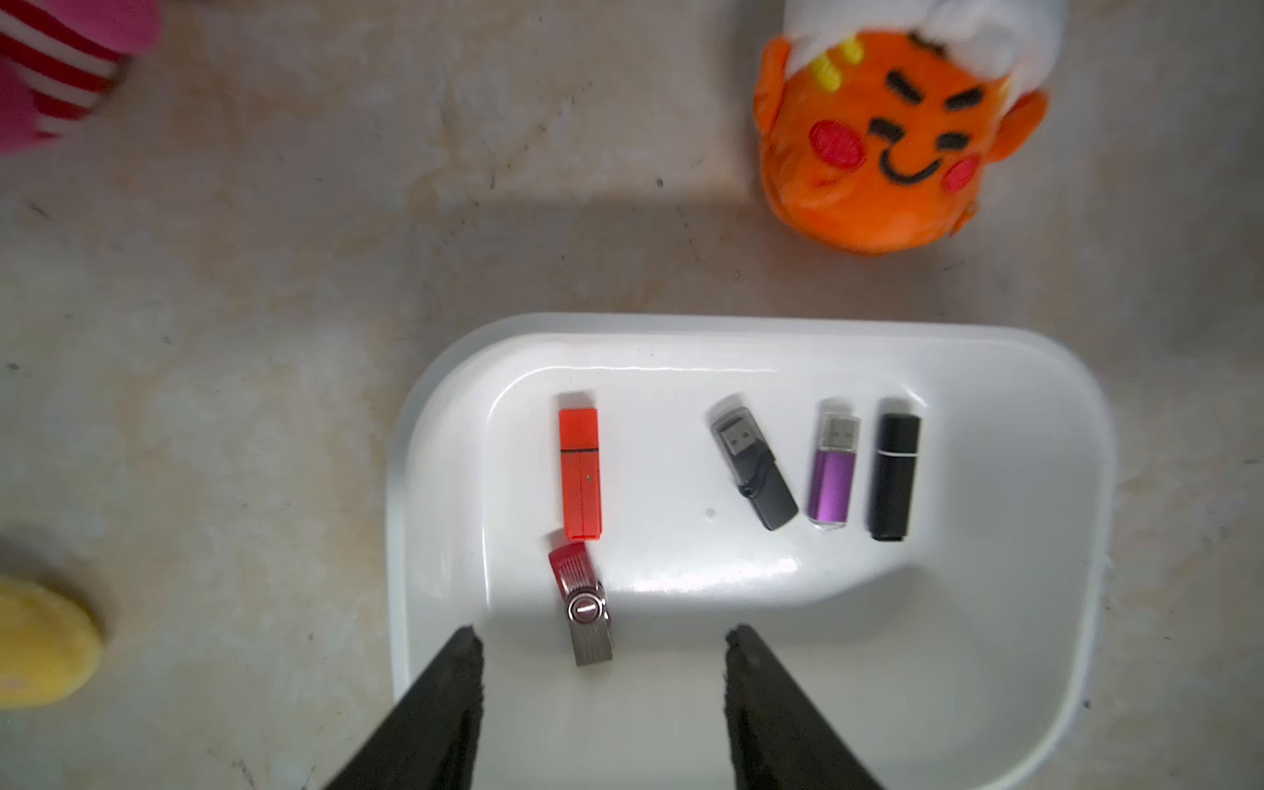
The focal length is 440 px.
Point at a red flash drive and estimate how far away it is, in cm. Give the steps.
Pixel: (577, 421)
Edges: (577, 408), (583, 539)
Span in the image = sqrt((583 - 577)**2 + (539 - 408)**2) = 131 px
Physical span ~ 5.7 cm
Depth = focal length * physical span / span in the image = 440 * 5.7 / 131 = 19.1 cm
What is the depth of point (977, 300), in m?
0.215
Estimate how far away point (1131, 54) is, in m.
0.208
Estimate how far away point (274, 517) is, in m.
0.200
